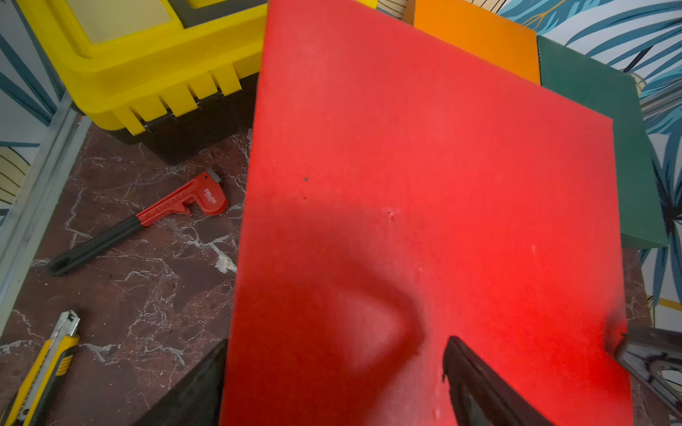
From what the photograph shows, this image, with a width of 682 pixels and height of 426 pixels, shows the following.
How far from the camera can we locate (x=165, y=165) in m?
0.36

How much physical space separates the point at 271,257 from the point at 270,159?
0.04 metres

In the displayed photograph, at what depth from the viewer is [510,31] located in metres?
0.43

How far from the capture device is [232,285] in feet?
1.14

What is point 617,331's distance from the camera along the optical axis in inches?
6.43

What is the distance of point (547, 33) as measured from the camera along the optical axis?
1.603 feet

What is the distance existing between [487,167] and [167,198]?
389mm

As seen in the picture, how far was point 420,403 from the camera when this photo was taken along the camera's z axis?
0.10 m

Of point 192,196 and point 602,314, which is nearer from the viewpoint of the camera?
point 602,314

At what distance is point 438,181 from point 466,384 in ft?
0.28

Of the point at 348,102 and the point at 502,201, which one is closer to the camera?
the point at 348,102

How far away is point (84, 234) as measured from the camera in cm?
32.0

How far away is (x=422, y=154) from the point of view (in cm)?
12.6

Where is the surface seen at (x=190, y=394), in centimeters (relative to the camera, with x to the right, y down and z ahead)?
(-4.2, 4.8, 6.7)

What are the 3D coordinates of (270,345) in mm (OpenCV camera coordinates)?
(-26, 46, 88)

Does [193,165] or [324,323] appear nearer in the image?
[324,323]

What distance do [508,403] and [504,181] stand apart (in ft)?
0.39
